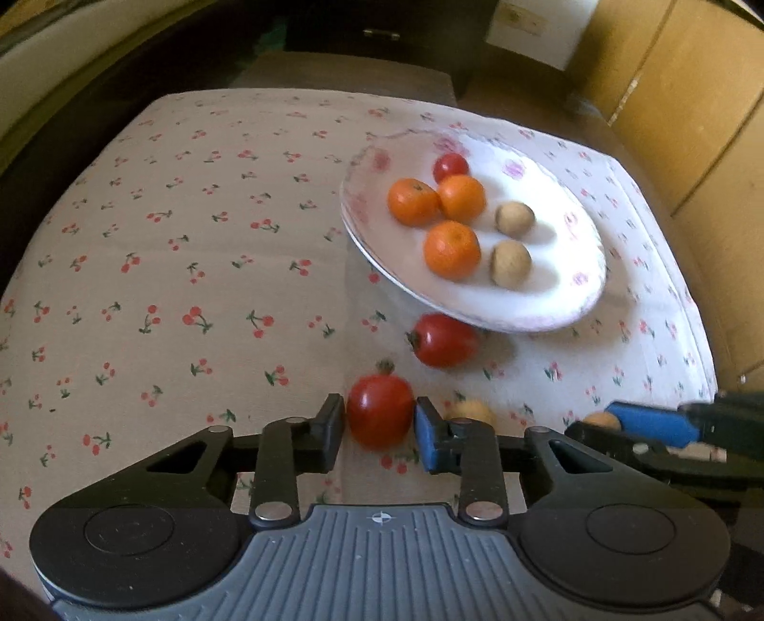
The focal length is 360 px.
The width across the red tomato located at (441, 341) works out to 34 mm.
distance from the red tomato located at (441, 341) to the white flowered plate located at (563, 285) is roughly 105 mm
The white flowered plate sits 213 mm from the camera.
